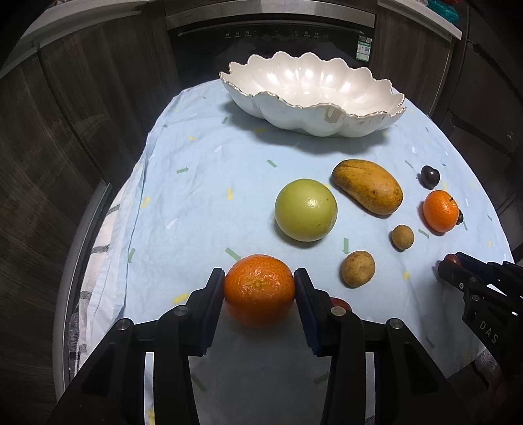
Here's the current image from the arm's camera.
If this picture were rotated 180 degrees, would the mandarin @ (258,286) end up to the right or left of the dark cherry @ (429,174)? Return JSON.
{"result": "right"}

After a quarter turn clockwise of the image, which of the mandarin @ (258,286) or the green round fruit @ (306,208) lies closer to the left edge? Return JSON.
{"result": "the mandarin"}

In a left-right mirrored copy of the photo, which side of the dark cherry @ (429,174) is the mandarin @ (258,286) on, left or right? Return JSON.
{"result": "right"}

